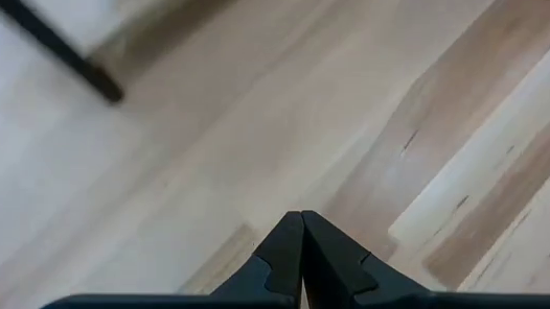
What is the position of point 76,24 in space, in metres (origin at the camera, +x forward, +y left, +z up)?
(0.218, 0.127, 0.083)

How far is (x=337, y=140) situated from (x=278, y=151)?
0.034 metres

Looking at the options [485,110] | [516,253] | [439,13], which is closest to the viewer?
[516,253]

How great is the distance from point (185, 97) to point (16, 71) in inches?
4.23

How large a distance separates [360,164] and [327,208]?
3.1 cm

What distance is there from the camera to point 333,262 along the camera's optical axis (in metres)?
0.070

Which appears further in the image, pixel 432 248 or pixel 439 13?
pixel 439 13

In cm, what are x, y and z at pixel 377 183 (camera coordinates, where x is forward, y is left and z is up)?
(18.5, -5.6, -1.6)

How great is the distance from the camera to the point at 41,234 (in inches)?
7.14

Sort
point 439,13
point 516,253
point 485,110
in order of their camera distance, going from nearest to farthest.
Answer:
1. point 516,253
2. point 485,110
3. point 439,13

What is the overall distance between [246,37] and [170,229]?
12.5 cm

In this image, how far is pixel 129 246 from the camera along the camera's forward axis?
17.9cm

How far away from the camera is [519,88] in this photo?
0.654 feet

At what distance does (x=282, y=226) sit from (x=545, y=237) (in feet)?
0.537

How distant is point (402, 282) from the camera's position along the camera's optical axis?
61 mm

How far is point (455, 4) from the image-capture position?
0.218 m

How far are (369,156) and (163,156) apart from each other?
0.383 ft

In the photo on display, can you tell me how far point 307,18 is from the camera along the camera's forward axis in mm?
218

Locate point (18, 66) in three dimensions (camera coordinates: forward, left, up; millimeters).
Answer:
(210, 159, 55)

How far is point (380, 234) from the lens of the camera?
0.178 m

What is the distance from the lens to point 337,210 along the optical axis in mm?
182

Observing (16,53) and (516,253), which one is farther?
(16,53)

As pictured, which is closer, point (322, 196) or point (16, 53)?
point (322, 196)
